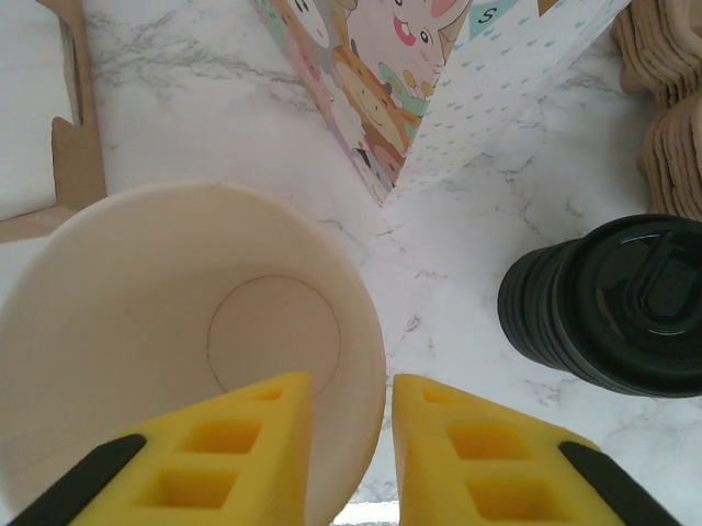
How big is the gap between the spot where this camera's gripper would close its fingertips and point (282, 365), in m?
0.103

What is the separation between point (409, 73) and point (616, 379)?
16.8cm

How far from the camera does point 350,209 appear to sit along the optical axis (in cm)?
32.7

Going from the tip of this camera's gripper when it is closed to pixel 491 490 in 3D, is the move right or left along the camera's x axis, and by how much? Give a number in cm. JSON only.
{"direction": "right", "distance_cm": 1.8}

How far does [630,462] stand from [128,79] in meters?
0.480

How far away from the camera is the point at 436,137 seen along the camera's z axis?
0.644 ft

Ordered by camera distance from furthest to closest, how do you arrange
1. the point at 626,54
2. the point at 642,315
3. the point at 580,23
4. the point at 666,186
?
the point at 626,54, the point at 666,186, the point at 642,315, the point at 580,23

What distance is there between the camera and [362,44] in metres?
0.166

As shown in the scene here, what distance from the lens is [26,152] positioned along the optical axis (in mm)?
290

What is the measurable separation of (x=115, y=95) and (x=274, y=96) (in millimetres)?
124

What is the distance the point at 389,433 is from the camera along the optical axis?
31.3 centimetres

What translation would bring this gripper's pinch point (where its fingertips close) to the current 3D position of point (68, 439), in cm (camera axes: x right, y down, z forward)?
(-7.2, 1.5, 1.2)

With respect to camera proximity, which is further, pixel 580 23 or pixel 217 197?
pixel 580 23

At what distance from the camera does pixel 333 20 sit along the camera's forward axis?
0.578 ft

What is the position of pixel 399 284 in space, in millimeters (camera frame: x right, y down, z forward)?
(38, 17, 323)

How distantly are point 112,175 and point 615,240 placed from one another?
33.8 cm

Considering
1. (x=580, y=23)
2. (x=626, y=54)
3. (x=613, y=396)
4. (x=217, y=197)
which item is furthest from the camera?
(x=613, y=396)

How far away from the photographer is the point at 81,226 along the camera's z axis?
0.315ft

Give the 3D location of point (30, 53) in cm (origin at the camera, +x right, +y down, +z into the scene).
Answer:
(-22.4, -14.6, 29.9)

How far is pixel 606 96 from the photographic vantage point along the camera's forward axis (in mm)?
339

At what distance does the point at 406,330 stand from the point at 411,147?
159 mm

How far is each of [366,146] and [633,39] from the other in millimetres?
201

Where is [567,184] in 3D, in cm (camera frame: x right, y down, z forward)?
(17.0, -5.9, 33.2)

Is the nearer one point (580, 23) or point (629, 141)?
point (580, 23)

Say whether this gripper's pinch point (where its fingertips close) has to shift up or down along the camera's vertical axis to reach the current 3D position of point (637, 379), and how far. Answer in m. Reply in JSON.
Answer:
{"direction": "down", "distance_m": 0.025}

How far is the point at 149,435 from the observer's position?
64 mm
